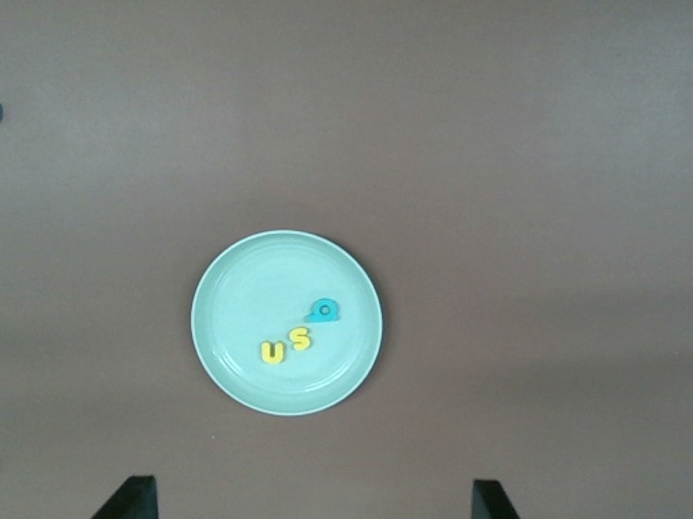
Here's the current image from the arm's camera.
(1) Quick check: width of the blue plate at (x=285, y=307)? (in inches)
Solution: Probably around 7.8 inches.
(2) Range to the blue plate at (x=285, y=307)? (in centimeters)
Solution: 57.3 centimeters, roughly.
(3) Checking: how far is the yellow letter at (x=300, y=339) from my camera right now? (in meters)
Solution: The camera is 0.575 meters from the yellow letter at (x=300, y=339).
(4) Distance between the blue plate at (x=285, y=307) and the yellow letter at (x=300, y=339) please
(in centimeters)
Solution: Close to 3.8 centimeters.
